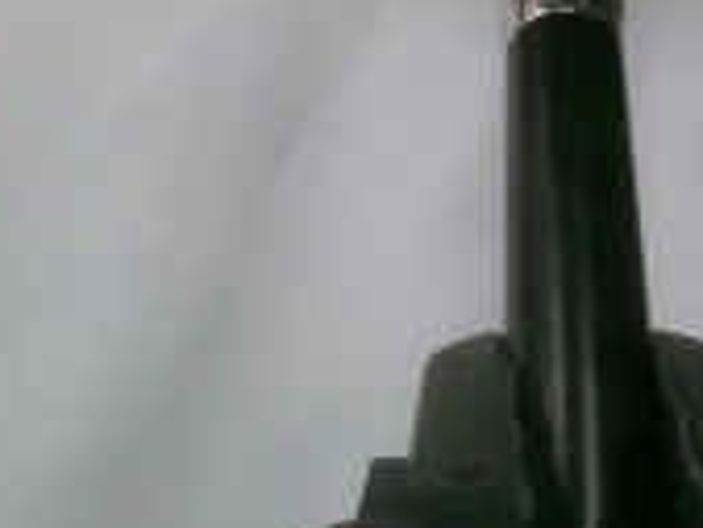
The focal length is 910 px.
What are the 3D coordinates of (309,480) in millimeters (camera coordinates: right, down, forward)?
(-8, 43, 179)

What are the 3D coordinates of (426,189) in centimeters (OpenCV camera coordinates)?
(1.9, -1.8, 22.6)

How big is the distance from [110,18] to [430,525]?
0.681ft

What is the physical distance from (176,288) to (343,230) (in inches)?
1.57

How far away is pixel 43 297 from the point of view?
201 millimetres

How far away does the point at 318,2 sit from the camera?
0.26 m

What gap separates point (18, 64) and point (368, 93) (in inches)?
3.32

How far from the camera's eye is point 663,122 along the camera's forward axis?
24.6cm

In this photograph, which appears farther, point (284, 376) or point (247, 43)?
point (247, 43)

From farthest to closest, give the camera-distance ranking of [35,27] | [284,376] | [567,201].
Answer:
[35,27], [284,376], [567,201]

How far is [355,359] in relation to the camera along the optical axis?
7.72 inches

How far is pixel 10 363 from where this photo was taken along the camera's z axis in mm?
191

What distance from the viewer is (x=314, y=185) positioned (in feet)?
0.73

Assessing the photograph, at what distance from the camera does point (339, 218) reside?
8.59 inches

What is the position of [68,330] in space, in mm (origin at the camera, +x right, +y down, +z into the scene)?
(-57, 14, 196)

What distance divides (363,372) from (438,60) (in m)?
0.10

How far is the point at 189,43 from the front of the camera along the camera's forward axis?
0.25 metres

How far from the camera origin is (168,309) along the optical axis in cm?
20.1

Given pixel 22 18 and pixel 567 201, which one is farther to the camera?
pixel 22 18

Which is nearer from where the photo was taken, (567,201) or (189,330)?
(567,201)

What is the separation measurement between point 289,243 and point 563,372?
13.1 centimetres

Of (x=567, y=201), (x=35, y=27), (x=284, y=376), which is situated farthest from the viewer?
(x=35, y=27)

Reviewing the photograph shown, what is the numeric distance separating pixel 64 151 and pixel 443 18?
109 millimetres
